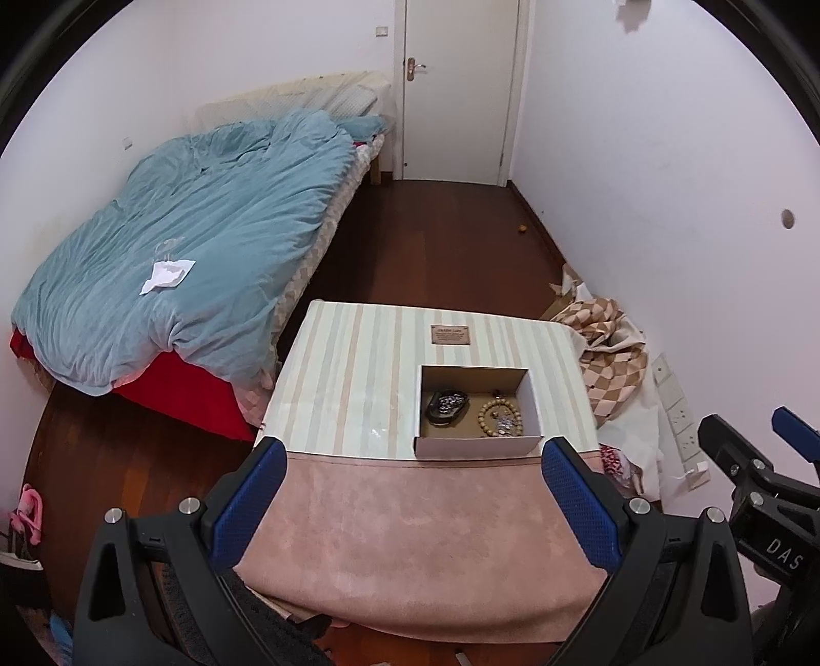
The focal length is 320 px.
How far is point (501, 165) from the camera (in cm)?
216.8
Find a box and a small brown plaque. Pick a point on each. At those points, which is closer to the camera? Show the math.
Box: pixel (462, 440), depth ≈ 39.9 cm
Small brown plaque: pixel (442, 334), depth ≈ 61.3 cm
Compare the depths: 39.9 < 61.3
Answer: box
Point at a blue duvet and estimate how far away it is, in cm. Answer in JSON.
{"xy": [234, 200], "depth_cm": 75.7}
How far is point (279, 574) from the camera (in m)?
0.318
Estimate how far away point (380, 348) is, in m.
0.585
